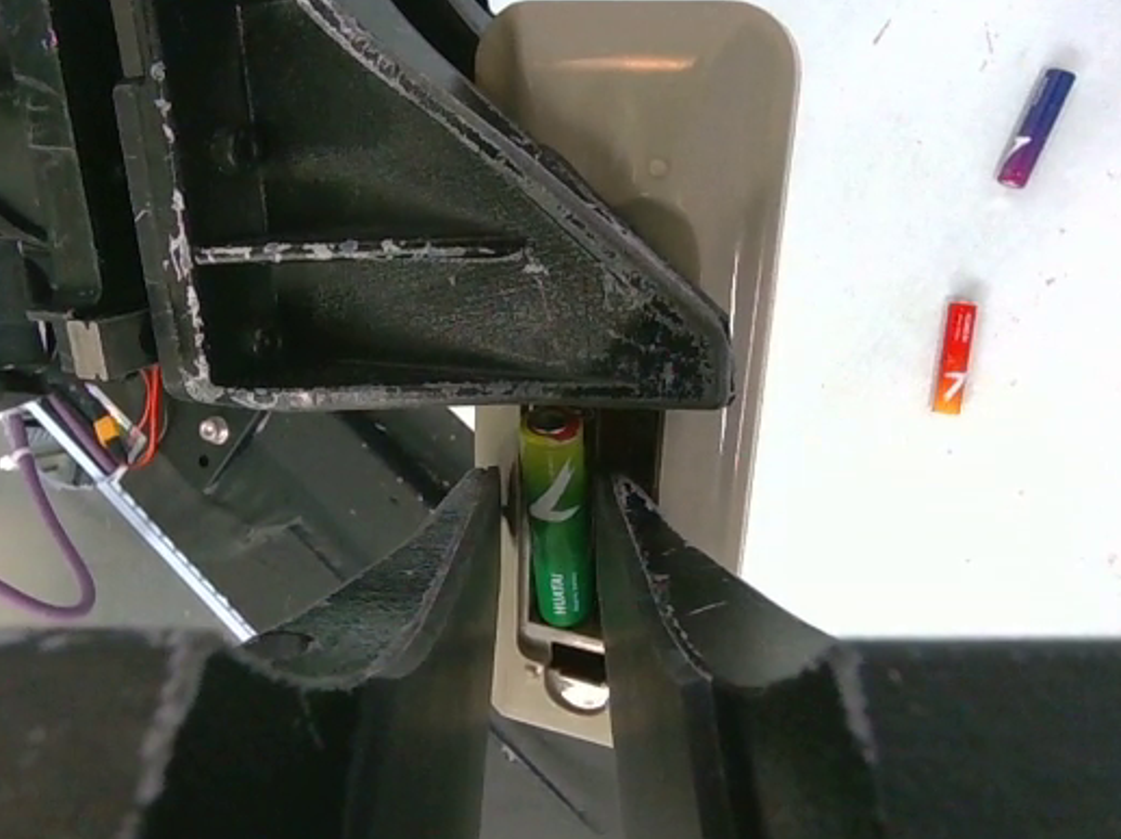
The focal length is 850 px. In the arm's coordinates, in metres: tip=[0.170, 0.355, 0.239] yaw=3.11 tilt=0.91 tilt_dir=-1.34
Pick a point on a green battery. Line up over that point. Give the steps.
Green battery: at (551, 432)
Where the gripper would land: (546, 485)
Gap right in the image ≈ 0.005 m
Gap up in the image ≈ 0.010 m
Image right, in the arm's axes = (cos(yaw), sin(yaw)) = (cos(3.11), sin(3.11)) = (-1.000, 0.032)
Image up, in the arm's axes = (-sin(yaw), cos(yaw)) = (-0.032, -1.000)
Move = gap right * image right + gap up * image up = 0.005 * (-1.000, 0.032) + 0.010 * (-0.032, -1.000) = (-0.005, -0.010) m
Target = tip + move = (0.170, 0.355) + (-0.005, -0.010) = (0.165, 0.345) m
Length of the move = sqrt((-0.005)^2 + (-0.010)^2) = 0.011 m
Already lined up (within 0.02 m)? 0.011 < 0.02, so yes
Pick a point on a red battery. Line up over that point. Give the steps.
Red battery: at (950, 382)
Where the gripper would land: (546, 485)
Gap right in the image ≈ 0.089 m
Gap up in the image ≈ 0.016 m
Image right, in the arm's axes = (cos(yaw), sin(yaw)) = (cos(3.11), sin(3.11)) = (-1.000, 0.032)
Image up, in the arm's axes = (-sin(yaw), cos(yaw)) = (-0.032, -1.000)
Move = gap right * image right + gap up * image up = 0.089 * (-1.000, 0.032) + 0.016 * (-0.032, -1.000) = (-0.090, -0.013) m
Target = tip + move = (0.170, 0.355) + (-0.090, -0.013) = (0.080, 0.342) m
Length of the move = sqrt((-0.090)^2 + (-0.013)^2) = 0.091 m
Already lined up (within 0.02 m)? 0.091 >= 0.02, so no
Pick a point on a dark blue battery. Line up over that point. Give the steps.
Dark blue battery: at (1052, 89)
Where the gripper would land: (546, 485)
Gap right in the image ≈ 0.122 m
Gap up in the image ≈ 0.123 m
Image right, in the arm's axes = (cos(yaw), sin(yaw)) = (cos(3.11), sin(3.11)) = (-1.000, 0.032)
Image up, in the arm's axes = (-sin(yaw), cos(yaw)) = (-0.032, -1.000)
Move = gap right * image right + gap up * image up = 0.122 * (-1.000, 0.032) + 0.123 * (-0.032, -1.000) = (-0.126, -0.119) m
Target = tip + move = (0.170, 0.355) + (-0.126, -0.119) = (0.044, 0.236) m
Length of the move = sqrt((-0.126)^2 + (-0.119)^2) = 0.173 m
Already lined up (within 0.02 m)? 0.173 >= 0.02, so no
